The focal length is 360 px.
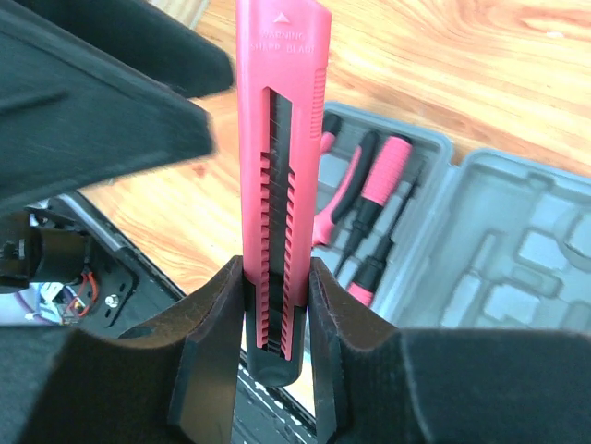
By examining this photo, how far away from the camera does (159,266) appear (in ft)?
1.293

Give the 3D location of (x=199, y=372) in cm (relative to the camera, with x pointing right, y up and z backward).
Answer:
(-1.7, -2.8, -6.6)

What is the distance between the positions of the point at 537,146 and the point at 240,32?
25.8 centimetres

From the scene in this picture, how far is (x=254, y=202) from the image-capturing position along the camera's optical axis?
0.108m

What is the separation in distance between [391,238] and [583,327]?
0.431ft

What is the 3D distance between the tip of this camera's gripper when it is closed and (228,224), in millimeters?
223

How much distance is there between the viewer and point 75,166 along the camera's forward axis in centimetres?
9.3

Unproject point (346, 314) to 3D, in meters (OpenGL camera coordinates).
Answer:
(0.013, -0.023, -0.088)

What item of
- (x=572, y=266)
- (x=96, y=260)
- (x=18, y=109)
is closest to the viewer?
(x=18, y=109)

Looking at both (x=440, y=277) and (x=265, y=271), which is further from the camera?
(x=440, y=277)

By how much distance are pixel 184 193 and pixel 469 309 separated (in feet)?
0.976

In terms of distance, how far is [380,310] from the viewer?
26.7 centimetres

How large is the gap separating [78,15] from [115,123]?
72 millimetres

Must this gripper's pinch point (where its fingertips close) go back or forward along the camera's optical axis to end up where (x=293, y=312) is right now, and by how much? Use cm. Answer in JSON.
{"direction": "back", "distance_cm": 1.9}

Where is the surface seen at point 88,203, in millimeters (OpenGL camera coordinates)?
(-265, 20, -462)

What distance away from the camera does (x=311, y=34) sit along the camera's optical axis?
0.083 meters

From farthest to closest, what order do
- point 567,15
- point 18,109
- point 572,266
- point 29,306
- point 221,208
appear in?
point 29,306, point 221,208, point 567,15, point 572,266, point 18,109

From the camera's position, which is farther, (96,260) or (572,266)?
(96,260)

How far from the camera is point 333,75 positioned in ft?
1.113

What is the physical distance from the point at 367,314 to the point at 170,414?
0.049 m

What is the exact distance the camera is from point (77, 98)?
85mm

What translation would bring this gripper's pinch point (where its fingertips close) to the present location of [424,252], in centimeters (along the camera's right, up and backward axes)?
(10.2, -0.4, -11.3)

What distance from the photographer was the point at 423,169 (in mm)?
278

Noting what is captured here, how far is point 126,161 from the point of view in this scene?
0.094 meters

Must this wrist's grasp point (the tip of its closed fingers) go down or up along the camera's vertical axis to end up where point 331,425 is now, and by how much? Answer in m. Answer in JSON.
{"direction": "down", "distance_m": 0.021}

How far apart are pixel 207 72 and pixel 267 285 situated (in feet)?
0.282

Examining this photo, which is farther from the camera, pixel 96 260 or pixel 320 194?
pixel 96 260
